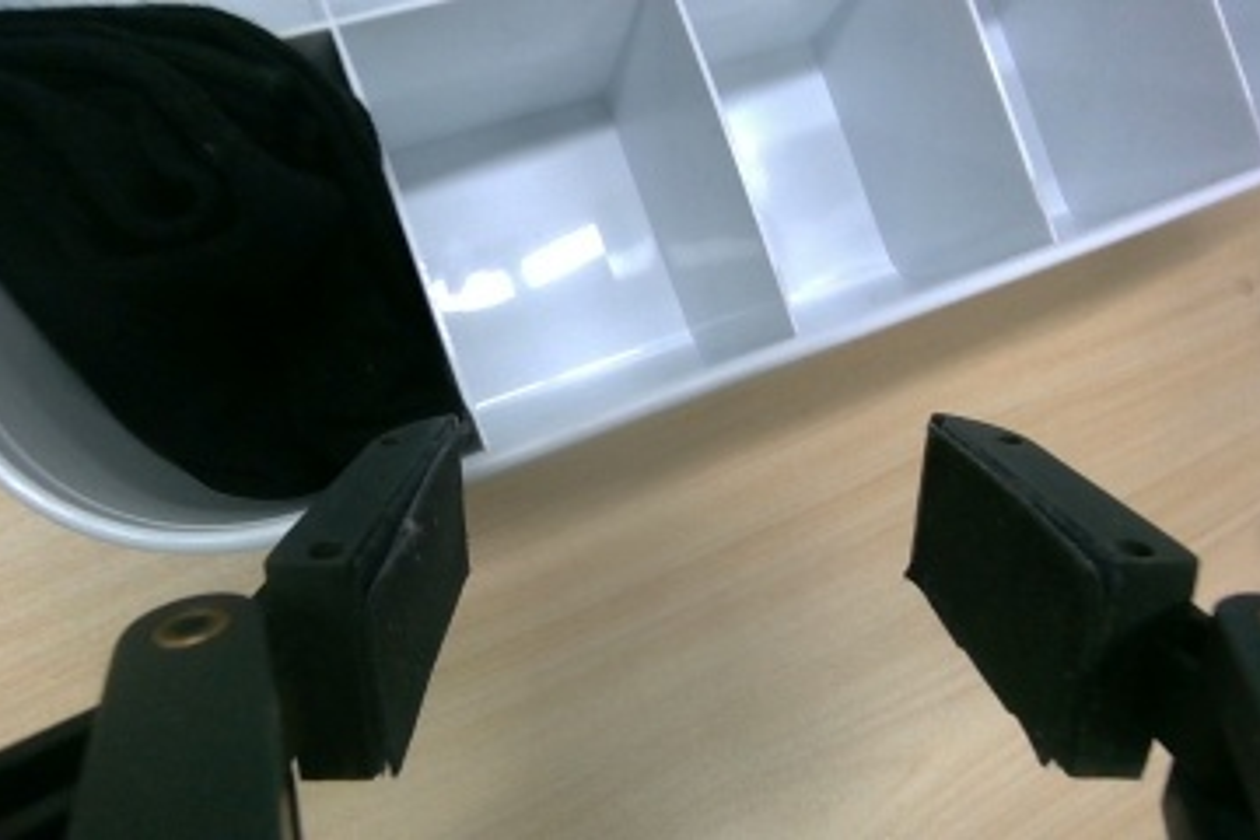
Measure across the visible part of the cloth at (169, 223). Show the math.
Actual span ≈ 5.6 cm
Edges: (45, 331), (332, 85)
Span in the image = √((332 − 45)² + (331 − 85)²) = 378 px
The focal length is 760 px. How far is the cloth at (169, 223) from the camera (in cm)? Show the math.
Depth = focal length × actual span ÷ span in the image = 760 × 5.6 ÷ 378 = 11.3 cm
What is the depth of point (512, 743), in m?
0.183
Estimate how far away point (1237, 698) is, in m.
0.058
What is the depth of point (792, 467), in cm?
20.2
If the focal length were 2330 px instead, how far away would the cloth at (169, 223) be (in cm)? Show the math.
Depth = focal length × actual span ÷ span in the image = 2330 × 5.6 ÷ 378 = 34.5 cm
